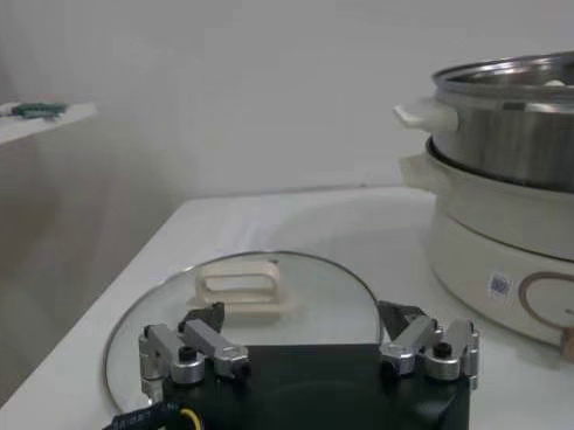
- Quick one: depth of the cover located at [246, 306]?
- 384 mm
- How far from the spot at pixel [370, 188] is the spot at pixel [340, 338]?
- 403 mm
- From this vantage point, how far off is the spot at pixel [341, 207]?
- 657 mm
